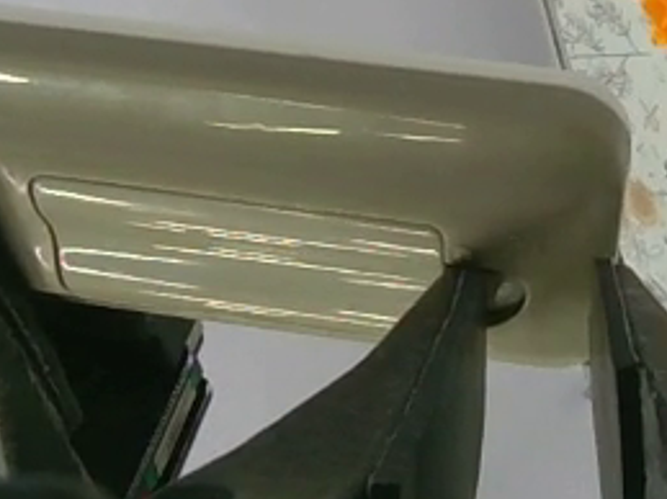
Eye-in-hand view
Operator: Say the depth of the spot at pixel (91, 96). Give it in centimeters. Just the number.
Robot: 15.6
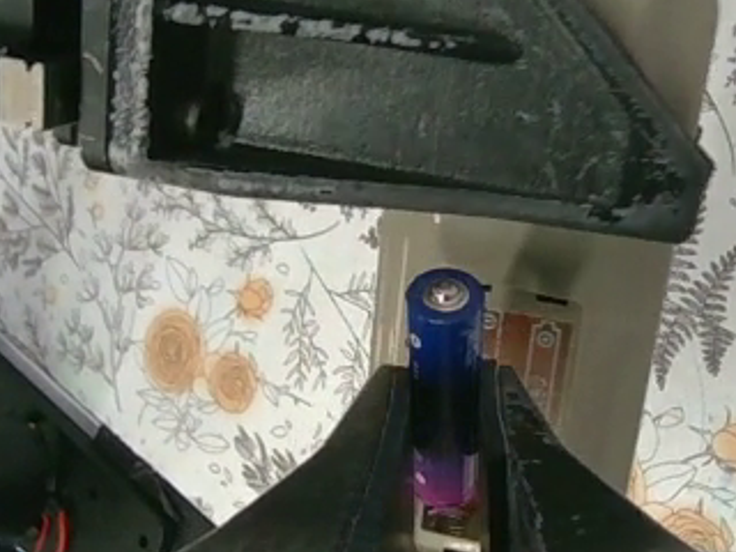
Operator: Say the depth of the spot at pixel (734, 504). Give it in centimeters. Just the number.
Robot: 31.9
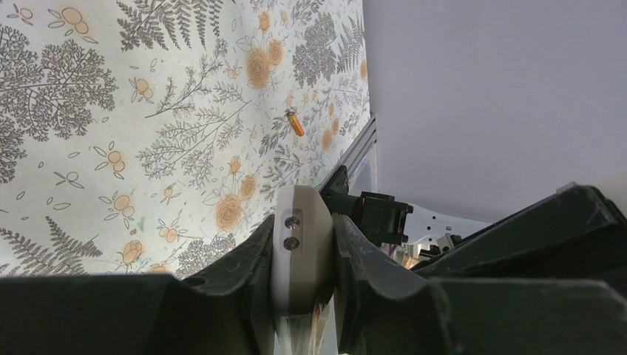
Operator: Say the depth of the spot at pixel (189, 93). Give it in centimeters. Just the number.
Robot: 29.4
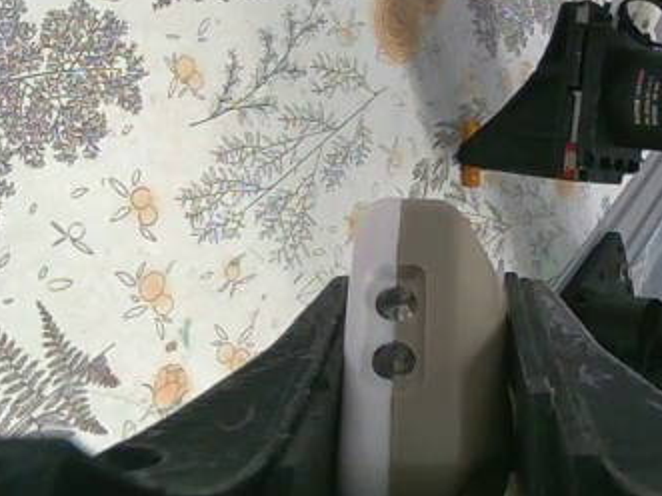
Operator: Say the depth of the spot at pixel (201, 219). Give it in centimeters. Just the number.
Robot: 39.1
